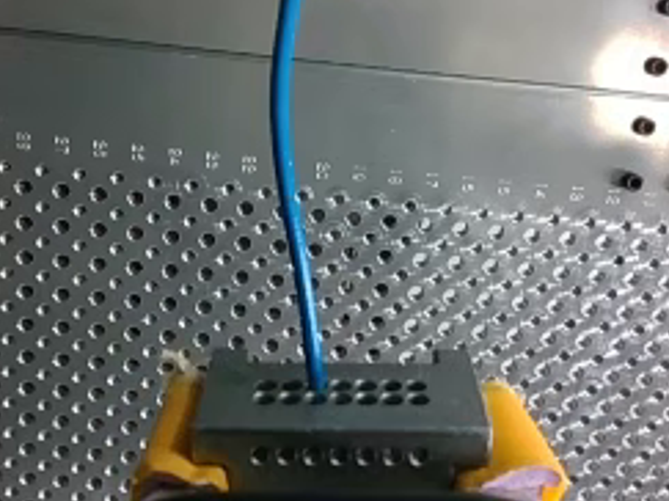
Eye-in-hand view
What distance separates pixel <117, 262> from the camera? Approximately 463 millimeters.
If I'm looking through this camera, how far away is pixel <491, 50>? Approximately 434 millimeters.
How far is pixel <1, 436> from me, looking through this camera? Approximately 491 millimeters.
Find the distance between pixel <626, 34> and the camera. Approximately 432 millimeters.
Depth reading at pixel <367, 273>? Approximately 471 millimeters.
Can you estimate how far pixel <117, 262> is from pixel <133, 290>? Approximately 18 millimeters.
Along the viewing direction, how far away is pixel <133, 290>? Approximately 467 millimeters.
